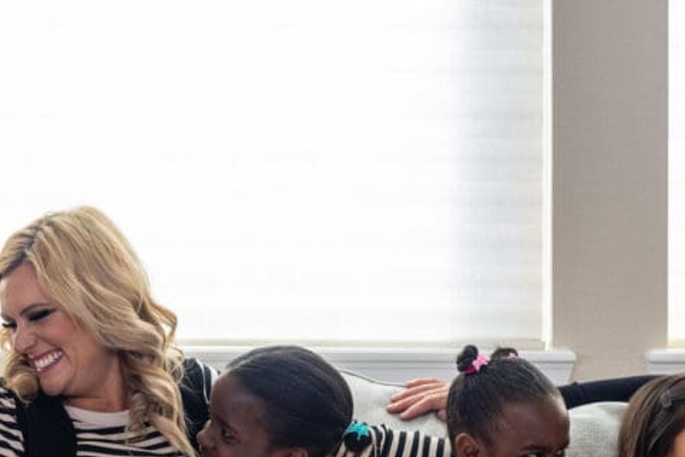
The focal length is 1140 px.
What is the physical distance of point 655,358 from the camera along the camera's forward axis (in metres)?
2.69

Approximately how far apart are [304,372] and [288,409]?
0.22ft

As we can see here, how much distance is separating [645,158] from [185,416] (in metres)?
1.33

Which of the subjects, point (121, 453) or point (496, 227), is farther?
point (496, 227)

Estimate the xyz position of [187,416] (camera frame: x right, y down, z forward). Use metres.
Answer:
(-0.27, 0.33, 2.02)

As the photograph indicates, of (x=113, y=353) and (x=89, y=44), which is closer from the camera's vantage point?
(x=113, y=353)

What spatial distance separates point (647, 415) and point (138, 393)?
0.87m

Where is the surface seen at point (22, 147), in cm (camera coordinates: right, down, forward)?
(-78, -20, 287)

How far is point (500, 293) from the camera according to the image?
2802mm

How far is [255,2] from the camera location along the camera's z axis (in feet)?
9.46

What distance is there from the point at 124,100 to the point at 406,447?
4.34 ft

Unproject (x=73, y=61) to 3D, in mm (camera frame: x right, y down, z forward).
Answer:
(-657, -406, 2884)

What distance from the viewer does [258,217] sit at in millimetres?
2849

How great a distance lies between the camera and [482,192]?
282cm

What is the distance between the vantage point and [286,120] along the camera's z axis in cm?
286

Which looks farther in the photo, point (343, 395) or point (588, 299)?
point (588, 299)

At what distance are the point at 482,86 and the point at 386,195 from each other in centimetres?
36

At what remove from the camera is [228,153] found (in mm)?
2861

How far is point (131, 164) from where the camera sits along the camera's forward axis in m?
2.86

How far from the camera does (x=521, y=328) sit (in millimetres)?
2792

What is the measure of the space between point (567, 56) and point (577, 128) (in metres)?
0.18
